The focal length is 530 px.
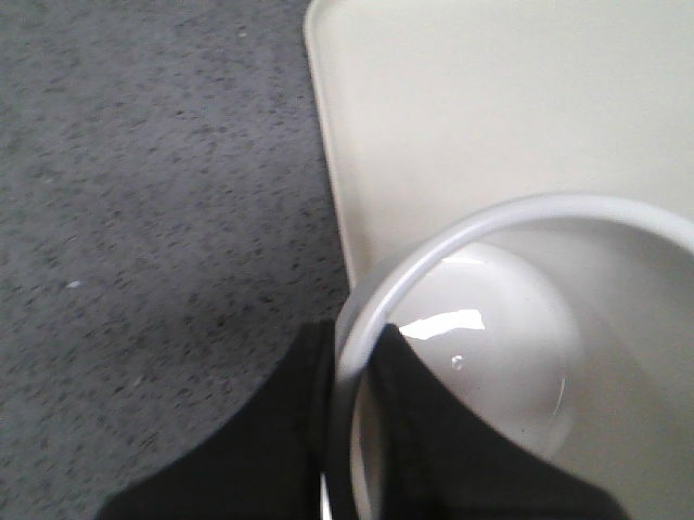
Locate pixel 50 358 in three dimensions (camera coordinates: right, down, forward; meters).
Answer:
(-0.136, 0.056, 0.246)

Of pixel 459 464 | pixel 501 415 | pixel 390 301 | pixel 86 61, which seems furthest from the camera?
pixel 86 61

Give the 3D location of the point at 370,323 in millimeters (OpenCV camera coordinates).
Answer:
(4, 17, 106)

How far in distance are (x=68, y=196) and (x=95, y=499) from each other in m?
0.141

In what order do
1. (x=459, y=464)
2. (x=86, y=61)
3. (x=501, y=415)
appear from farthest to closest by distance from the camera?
(x=86, y=61)
(x=501, y=415)
(x=459, y=464)

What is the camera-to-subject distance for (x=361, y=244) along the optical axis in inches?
10.98

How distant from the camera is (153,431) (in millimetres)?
245

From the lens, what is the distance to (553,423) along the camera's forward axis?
6.76 inches

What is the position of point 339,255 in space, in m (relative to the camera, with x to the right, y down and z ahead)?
(-0.004, 0.010, 0.278)

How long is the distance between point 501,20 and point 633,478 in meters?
0.270

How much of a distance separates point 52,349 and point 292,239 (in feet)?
0.399

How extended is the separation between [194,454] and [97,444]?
0.206m

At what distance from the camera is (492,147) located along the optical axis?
0.306 metres

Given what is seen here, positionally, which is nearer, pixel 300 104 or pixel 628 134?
pixel 300 104

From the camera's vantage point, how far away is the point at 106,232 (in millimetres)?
263

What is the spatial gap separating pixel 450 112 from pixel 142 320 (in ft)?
0.656

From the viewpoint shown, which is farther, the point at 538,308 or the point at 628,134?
the point at 628,134

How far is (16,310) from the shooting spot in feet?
0.816

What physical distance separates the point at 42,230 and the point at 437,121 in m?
0.213

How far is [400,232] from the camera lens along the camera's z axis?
0.936 feet

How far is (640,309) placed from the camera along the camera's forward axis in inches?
5.86

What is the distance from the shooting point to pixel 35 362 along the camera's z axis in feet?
0.802

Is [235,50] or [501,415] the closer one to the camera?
[501,415]
